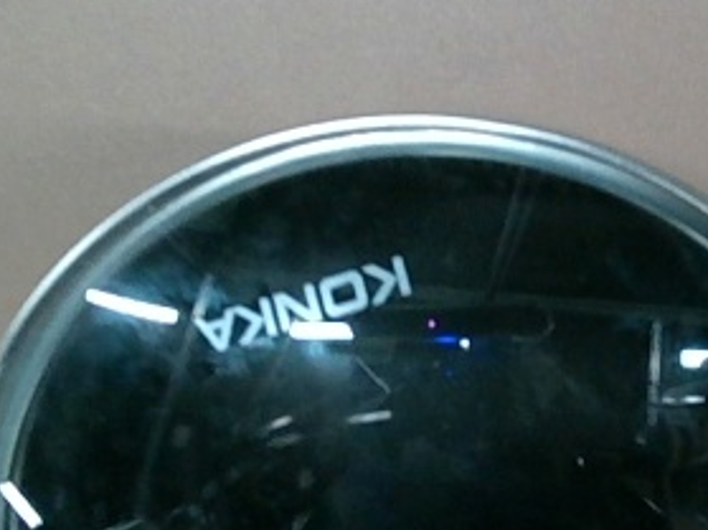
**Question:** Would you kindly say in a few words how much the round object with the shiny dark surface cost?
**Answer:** Can't tell from the photo

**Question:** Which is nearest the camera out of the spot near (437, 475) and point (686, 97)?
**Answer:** spot near (437, 475)

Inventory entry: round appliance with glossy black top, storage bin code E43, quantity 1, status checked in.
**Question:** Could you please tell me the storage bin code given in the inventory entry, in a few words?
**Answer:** Bin code E43

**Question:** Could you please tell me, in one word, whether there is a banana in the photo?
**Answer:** No

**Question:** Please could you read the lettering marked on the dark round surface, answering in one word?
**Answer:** KONKA

